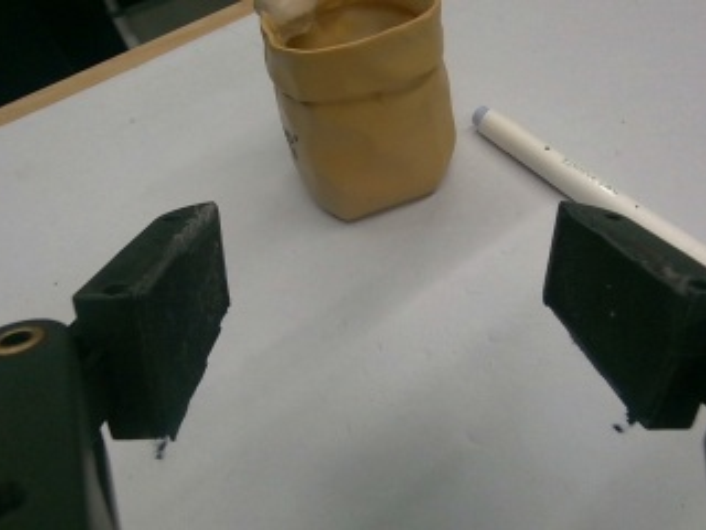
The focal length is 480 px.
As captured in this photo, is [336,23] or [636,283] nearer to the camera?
[636,283]

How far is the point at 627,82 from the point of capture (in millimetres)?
250

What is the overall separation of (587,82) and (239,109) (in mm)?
203

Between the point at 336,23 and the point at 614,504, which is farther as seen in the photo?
the point at 336,23

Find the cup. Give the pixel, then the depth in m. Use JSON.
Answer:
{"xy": [365, 104], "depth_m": 0.170}

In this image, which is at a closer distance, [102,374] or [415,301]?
[102,374]

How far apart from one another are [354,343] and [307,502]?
5.4cm

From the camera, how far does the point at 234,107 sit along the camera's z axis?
302mm

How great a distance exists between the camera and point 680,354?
0.075 m

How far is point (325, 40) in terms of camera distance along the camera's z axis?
0.217 meters

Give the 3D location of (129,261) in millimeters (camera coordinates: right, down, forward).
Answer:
(-39, -1, 83)

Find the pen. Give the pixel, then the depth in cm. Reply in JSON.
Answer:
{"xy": [581, 182], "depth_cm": 19.3}

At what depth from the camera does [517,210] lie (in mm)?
201

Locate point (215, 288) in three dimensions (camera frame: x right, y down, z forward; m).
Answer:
(-0.030, 0.005, 0.104)

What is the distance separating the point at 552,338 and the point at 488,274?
3.4cm

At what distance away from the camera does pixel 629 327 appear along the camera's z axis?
8.4 centimetres

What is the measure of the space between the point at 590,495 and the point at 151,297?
122 mm

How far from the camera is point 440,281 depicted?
0.600ft

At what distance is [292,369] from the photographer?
0.168 m
